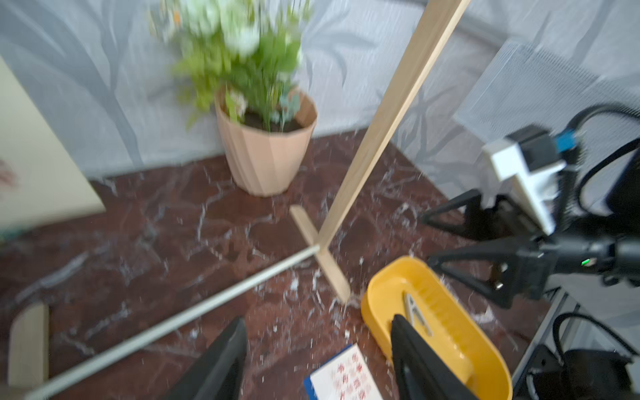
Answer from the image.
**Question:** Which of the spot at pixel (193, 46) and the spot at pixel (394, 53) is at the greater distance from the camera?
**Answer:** spot at pixel (394, 53)

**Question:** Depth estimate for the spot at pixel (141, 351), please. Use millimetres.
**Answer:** 318

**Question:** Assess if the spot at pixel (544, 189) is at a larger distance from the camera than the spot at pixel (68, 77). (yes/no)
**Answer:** no

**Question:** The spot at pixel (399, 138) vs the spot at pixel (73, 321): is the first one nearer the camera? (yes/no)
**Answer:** no

